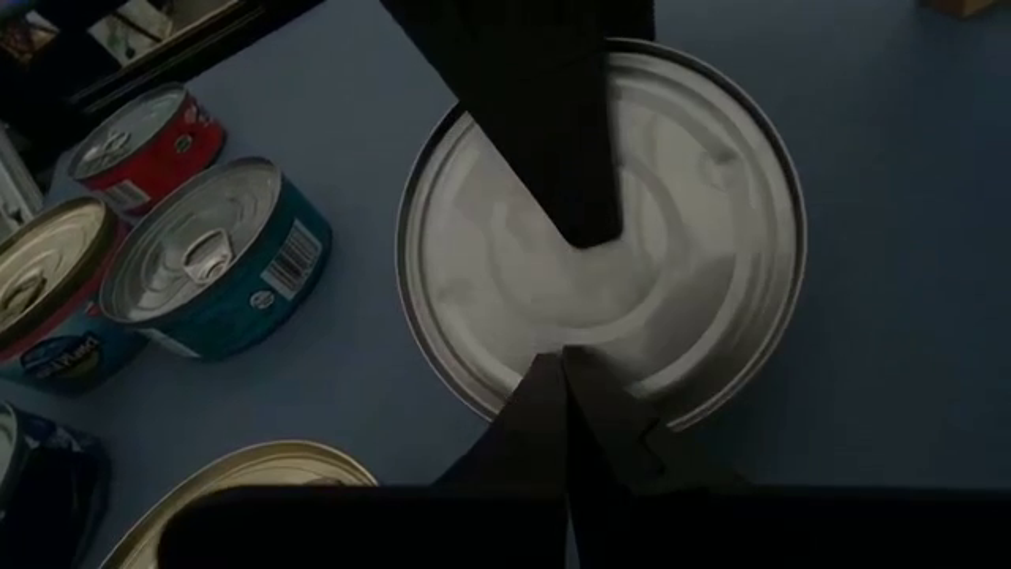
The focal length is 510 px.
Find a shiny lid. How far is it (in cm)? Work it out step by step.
Position in the image: (694, 237)
Opposite edges: (399, 219), (804, 242)
Size in the image = √((804 − 399)² + (242 − 219)²) = 406 px
Real size ≈ 9.4 cm
Distance from the camera = focal length × real size ÷ size in the image = 510 × 9.4 ÷ 406 = 11.8 cm
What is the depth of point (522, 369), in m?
0.112
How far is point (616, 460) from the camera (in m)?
0.065
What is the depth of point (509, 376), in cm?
11.2
